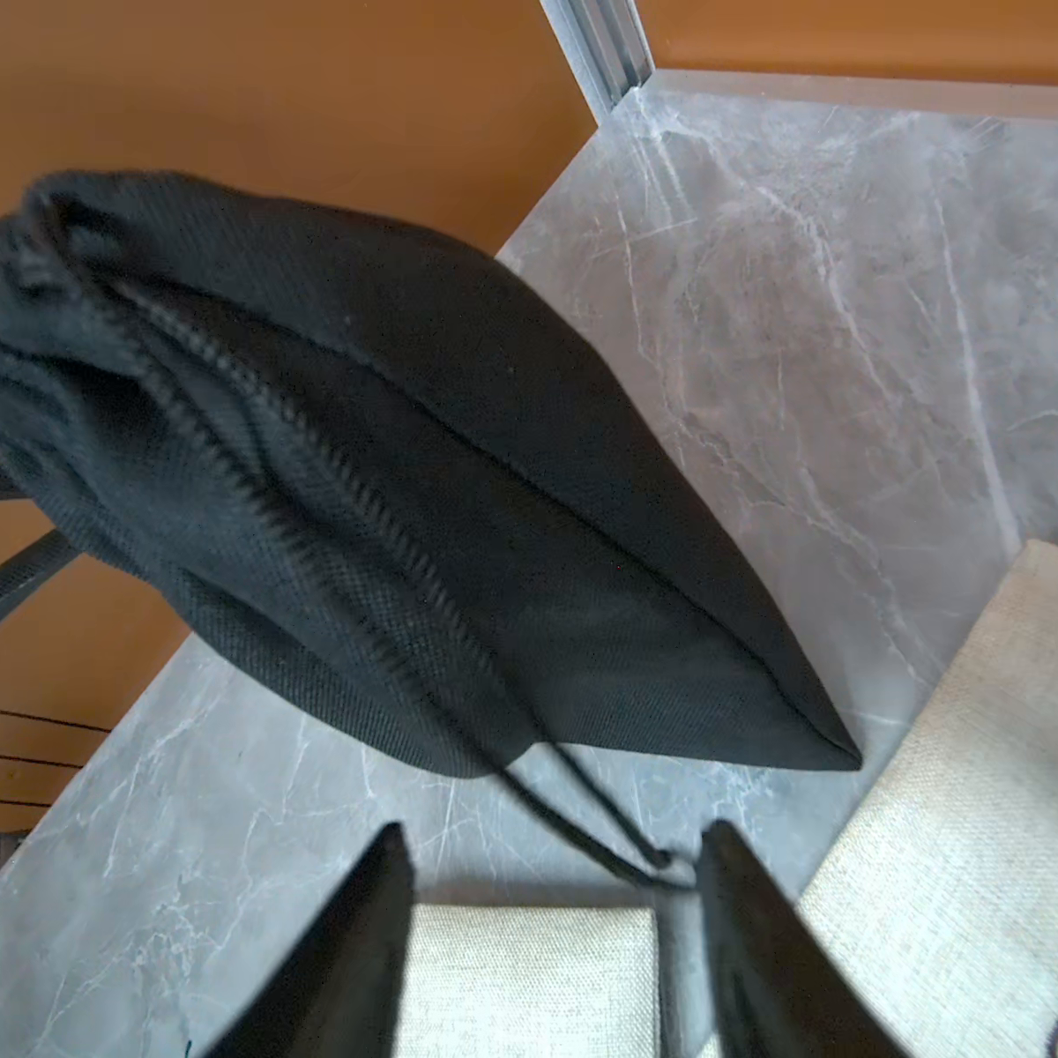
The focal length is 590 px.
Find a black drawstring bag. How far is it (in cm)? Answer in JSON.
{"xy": [278, 394], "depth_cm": 7.9}
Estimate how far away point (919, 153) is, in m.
0.270
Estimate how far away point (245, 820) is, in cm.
30.6
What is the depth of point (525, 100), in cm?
43.1
